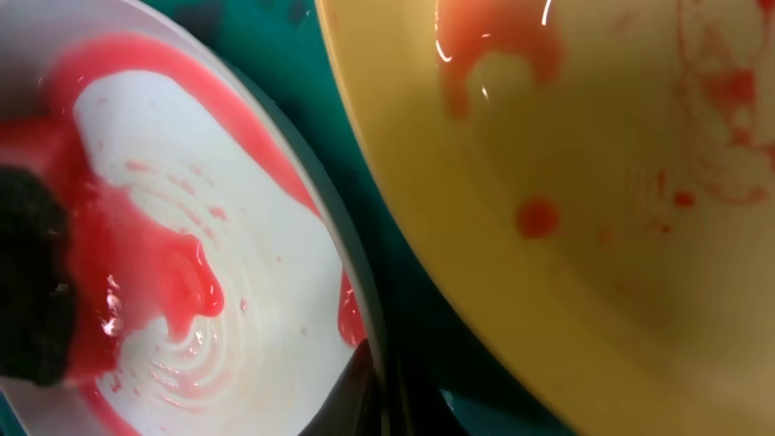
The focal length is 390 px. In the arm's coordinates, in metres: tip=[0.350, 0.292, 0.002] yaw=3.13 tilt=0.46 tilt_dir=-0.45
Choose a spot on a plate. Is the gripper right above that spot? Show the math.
Plate: pixel (563, 132)
Spot straight below the gripper: (388, 354)
Offset right in the image: about 0.034 m
Offset up in the image: about 0.054 m
Image right, in the arm's axes = (cos(yaw), sin(yaw)) = (cos(3.13), sin(3.13)) = (-1.000, 0.012)
Image up, in the arm's axes = (-sin(yaw), cos(yaw)) = (-0.012, -1.000)
Move = offset right * image right + offset up * image up = 0.034 * (-1.000, 0.012) + 0.054 * (-0.012, -1.000) = (-0.035, -0.054) m
New position = tip + move = (0.350, 0.292) + (-0.035, -0.054) = (0.315, 0.238) m
Length of the move = sqrt((-0.035)^2 + (-0.054)^2) = 0.064 m
Lined up (within 0.02 m)? 0.064 >= 0.02, so no
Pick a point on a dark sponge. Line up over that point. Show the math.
Dark sponge: pixel (36, 286)
Spot straight below the gripper: (388, 354)
Offset right in the image: about -0.137 m
Offset up in the image: about -0.005 m, after correcting for the viewing angle (in raw pixels, the point is above the landing spot)
Image right, in the arm's axes = (cos(yaw), sin(yaw)) = (cos(3.13), sin(3.13)) = (-1.000, 0.012)
Image up, in the arm's axes = (-sin(yaw), cos(yaw)) = (-0.012, -1.000)
Move = offset right * image right + offset up * image up = -0.137 * (-1.000, 0.012) + (-0.005) * (-0.012, -1.000) = (0.137, 0.003) m
New position = tip + move = (0.350, 0.292) + (0.137, 0.003) = (0.487, 0.295) m
Length of the move = sqrt(0.137^2 + 0.003^2) = 0.137 m
Lined up to begin with (within 0.02 m)? 0.137 >= 0.02, so no
